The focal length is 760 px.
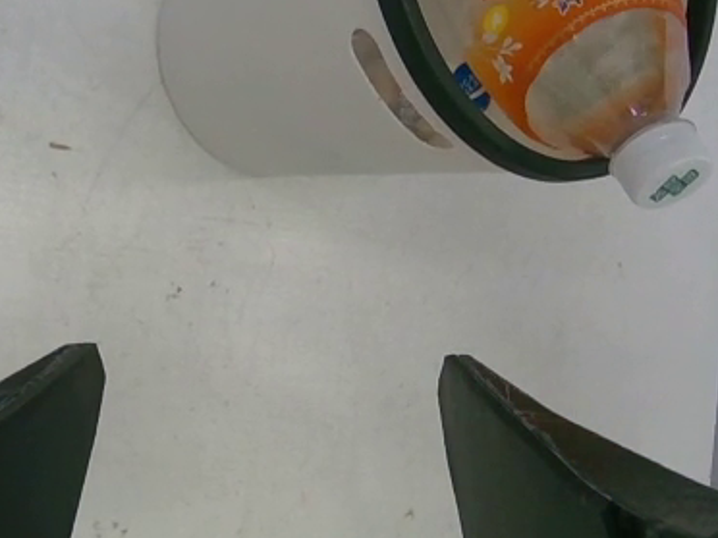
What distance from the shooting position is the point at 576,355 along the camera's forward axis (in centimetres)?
70.1

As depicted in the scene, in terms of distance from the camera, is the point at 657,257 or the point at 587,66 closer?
the point at 587,66

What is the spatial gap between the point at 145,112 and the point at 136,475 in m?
0.224

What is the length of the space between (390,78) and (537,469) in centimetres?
20.7

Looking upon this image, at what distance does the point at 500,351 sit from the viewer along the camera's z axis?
0.644m

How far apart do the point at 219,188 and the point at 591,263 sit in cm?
37.7

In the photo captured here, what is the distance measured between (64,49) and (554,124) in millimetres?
287

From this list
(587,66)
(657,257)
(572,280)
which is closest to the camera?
(587,66)

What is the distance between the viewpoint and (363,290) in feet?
1.831

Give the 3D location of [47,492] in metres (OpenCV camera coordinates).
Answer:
(-0.049, 0.035, 0.115)

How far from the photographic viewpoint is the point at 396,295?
57.6 centimetres

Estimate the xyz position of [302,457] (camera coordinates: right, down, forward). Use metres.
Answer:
(-0.041, 0.133, 0.530)

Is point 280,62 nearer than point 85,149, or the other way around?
point 280,62

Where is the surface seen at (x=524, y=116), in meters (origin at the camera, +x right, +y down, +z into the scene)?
(0.061, -0.057, 0.292)

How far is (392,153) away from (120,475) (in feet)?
0.875

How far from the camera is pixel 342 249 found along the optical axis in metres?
0.545

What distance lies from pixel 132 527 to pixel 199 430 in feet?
0.236

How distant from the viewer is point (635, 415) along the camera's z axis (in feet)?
2.484

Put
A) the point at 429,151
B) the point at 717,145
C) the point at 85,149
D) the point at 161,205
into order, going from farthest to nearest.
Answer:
1. the point at 717,145
2. the point at 161,205
3. the point at 85,149
4. the point at 429,151

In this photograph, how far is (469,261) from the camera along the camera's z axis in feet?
2.033

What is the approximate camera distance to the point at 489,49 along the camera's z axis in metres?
0.284

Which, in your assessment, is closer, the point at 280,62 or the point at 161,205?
the point at 280,62

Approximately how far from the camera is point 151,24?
17.99 inches
